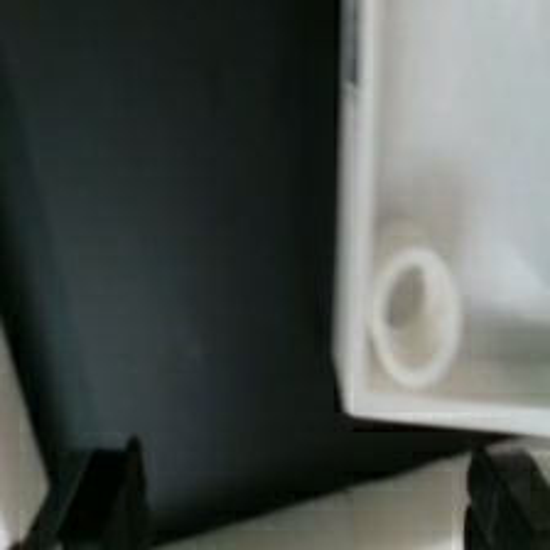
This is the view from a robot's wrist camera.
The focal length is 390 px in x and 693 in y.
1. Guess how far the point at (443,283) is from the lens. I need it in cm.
15.2
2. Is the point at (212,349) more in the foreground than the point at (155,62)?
nope
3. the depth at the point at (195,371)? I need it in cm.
18.9
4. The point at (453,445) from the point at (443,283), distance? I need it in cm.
6.9
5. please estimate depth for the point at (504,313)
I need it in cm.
18.0
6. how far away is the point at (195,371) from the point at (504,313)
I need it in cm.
14.6
